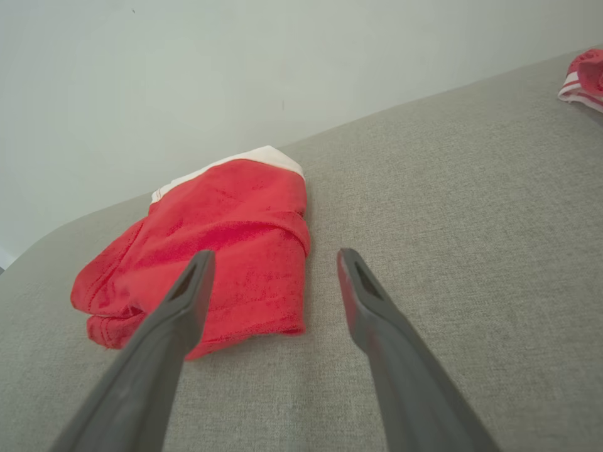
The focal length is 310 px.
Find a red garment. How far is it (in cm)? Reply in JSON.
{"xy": [228, 212], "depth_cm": 22.2}
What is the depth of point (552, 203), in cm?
16.5
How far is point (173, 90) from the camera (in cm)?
57.0
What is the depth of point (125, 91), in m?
0.589
